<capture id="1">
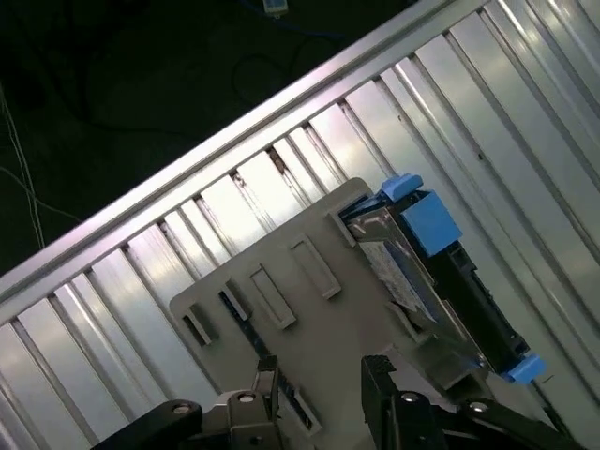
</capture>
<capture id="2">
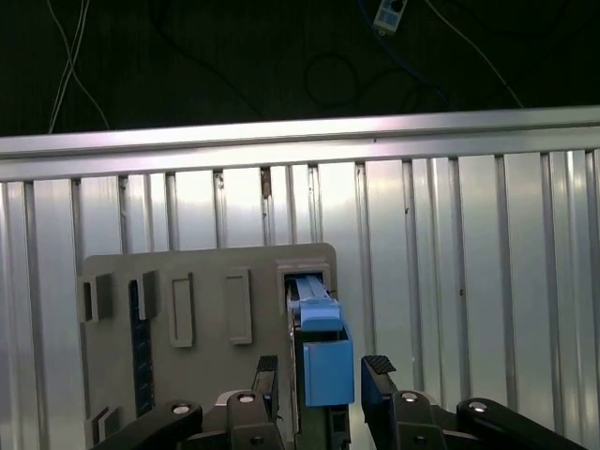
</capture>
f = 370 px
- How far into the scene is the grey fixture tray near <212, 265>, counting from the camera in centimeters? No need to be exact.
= 30
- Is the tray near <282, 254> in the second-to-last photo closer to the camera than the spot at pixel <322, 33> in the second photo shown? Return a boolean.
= True
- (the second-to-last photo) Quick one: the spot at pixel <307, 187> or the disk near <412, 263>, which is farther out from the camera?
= spot at pixel <307, 187>
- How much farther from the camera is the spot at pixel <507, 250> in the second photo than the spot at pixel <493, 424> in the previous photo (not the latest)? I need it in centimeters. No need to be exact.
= 22
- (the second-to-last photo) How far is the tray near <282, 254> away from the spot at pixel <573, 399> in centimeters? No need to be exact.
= 30
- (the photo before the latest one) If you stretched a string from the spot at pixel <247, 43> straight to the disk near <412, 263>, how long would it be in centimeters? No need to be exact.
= 118
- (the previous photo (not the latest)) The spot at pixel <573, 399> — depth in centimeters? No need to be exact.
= 34
